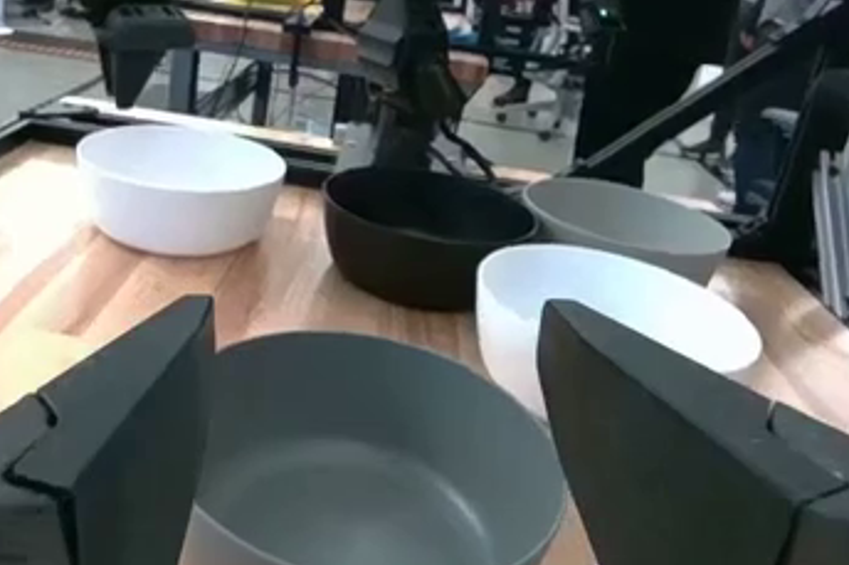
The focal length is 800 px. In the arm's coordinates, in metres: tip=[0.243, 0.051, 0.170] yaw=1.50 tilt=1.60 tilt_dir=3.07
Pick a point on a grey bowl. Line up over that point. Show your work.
Grey bowl: pixel (381, 489)
Where the gripper would land: below the picture
Error right in the picture: about 0.045 m
Error up in the picture: about 0.218 m
Picture right, in the arm's axes = (cos(yaw), sin(yaw)) = (cos(1.50), sin(1.50)) = (0.071, 0.997)
Picture up, in the arm's axes = (-sin(yaw), cos(yaw)) = (-0.997, 0.071)
Move = error right * picture right + error up * picture up = 0.045 * (0.071, 0.997) + 0.218 * (-0.997, 0.071) = (-0.214, 0.060) m
New position = tip + move = (0.243, 0.051) + (-0.214, 0.060) = (0.029, 0.111) m
Length of the move = sqrt((-0.214)^2 + 0.060^2) = 0.222 m
Lined up already (within 0.02 m)? 0.222 >= 0.02, so no
